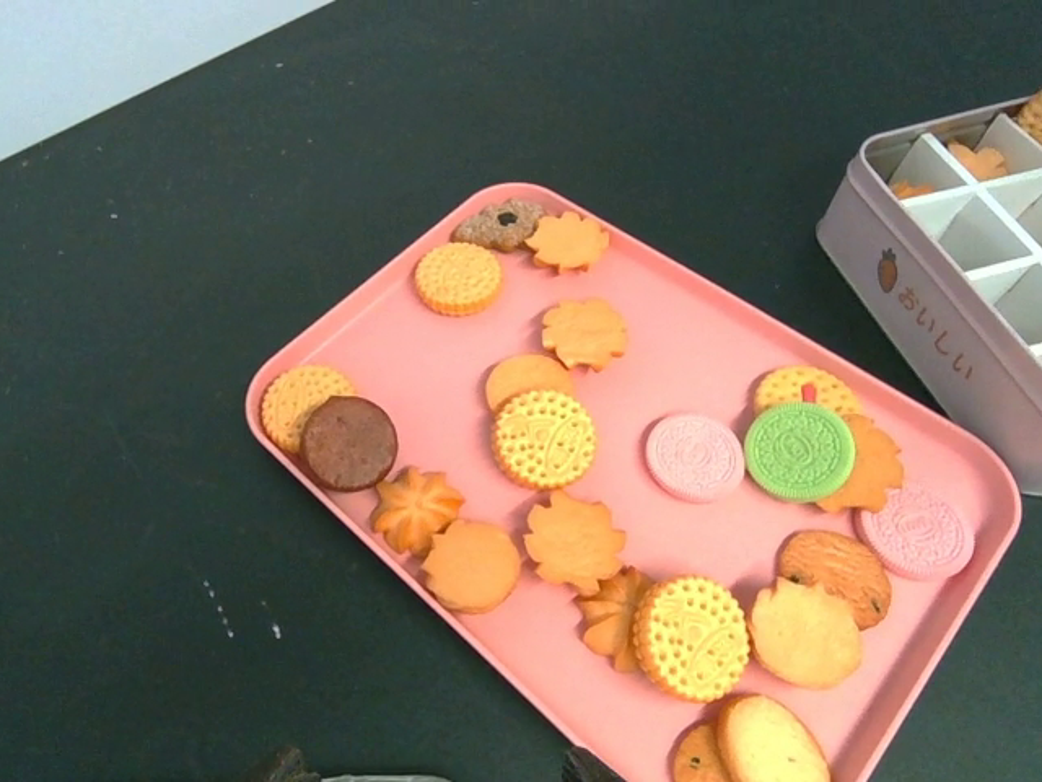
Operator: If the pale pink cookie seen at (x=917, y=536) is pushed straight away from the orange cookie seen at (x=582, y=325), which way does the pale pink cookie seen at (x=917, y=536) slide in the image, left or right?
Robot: Right.
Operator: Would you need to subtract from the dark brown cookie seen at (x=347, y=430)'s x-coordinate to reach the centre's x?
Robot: No.
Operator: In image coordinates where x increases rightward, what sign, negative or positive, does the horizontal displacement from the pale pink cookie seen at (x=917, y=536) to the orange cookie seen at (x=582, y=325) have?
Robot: Negative.
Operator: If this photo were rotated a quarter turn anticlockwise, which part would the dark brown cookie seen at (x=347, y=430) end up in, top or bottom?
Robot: Bottom.
